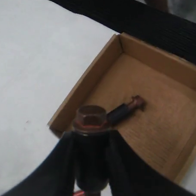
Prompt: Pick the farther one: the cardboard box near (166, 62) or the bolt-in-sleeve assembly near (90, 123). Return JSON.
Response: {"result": "cardboard box"}

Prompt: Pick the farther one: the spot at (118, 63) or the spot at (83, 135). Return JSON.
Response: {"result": "spot at (118, 63)"}

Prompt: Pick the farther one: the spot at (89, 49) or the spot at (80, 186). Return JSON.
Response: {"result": "spot at (89, 49)"}

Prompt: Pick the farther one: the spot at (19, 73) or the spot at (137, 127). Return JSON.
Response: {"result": "spot at (19, 73)"}

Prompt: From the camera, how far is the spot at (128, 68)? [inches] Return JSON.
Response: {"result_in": 12.5}

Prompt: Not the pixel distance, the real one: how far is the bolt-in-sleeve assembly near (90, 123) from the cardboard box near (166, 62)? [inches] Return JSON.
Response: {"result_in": 8.3}

